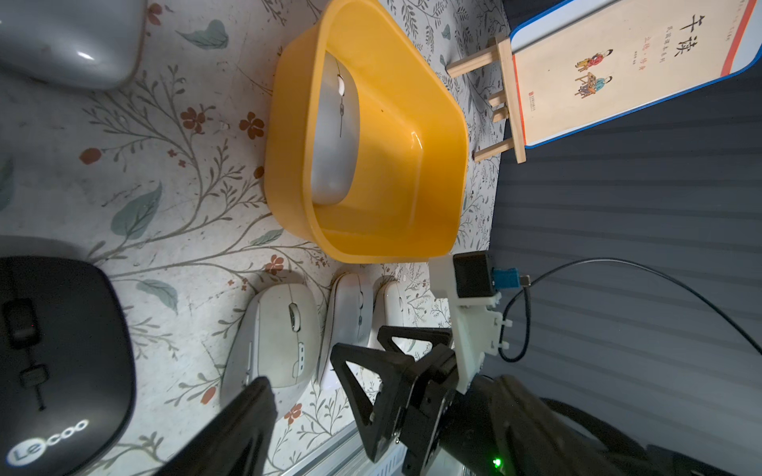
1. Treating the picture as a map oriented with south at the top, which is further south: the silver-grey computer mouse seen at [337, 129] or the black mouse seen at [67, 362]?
the silver-grey computer mouse
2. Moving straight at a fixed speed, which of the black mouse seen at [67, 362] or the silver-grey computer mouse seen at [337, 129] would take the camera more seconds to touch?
the silver-grey computer mouse
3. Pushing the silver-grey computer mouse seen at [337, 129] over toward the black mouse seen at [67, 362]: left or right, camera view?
left
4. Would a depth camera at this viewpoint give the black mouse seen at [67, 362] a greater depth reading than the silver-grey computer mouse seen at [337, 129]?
no
